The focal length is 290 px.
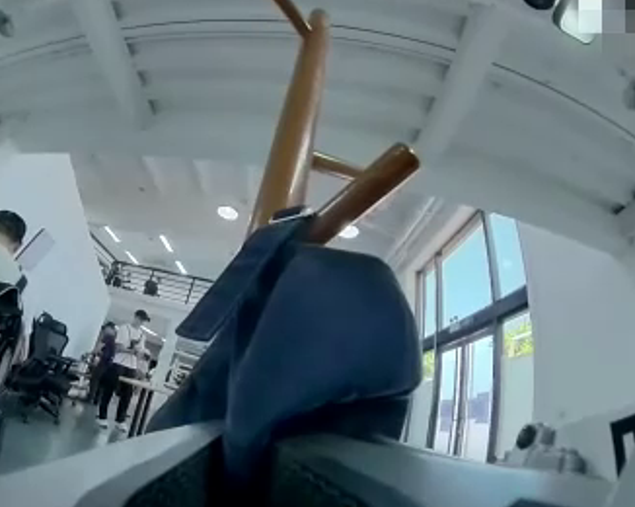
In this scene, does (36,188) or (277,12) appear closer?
(277,12)

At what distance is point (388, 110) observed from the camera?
1.733m

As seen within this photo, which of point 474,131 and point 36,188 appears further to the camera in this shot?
point 36,188

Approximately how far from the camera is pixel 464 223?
541.9 centimetres

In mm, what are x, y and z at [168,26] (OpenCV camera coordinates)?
(-740, -1293, 1277)

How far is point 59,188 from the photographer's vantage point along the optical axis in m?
2.678

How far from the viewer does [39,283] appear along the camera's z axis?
2.561m

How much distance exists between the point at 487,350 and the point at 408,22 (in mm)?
4354

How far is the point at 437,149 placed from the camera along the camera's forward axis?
1.722 m

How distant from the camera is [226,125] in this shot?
1789mm

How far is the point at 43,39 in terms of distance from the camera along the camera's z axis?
1.159 meters

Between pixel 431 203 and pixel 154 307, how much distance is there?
597.8 cm

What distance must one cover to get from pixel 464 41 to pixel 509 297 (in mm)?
3597

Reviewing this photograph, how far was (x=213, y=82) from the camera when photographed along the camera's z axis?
5.313ft

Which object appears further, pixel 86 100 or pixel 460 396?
pixel 460 396

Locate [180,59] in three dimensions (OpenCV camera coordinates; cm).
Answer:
(-75.0, -118.6, 146.2)

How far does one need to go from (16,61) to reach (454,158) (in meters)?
3.160

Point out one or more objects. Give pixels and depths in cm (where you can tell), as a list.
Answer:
- peg (369, 188): 12.8 cm
- cap (308, 336)
